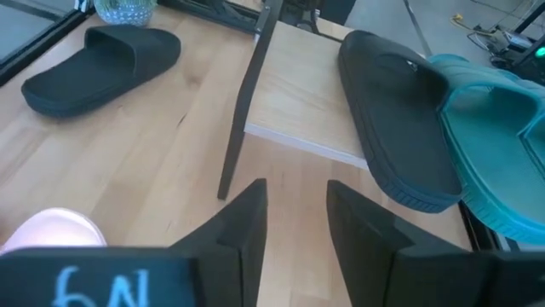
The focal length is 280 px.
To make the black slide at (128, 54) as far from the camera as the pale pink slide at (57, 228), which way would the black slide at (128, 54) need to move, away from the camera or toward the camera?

Toward the camera

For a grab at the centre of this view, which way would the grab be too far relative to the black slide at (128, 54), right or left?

Right

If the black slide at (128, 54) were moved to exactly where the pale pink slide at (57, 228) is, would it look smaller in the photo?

No

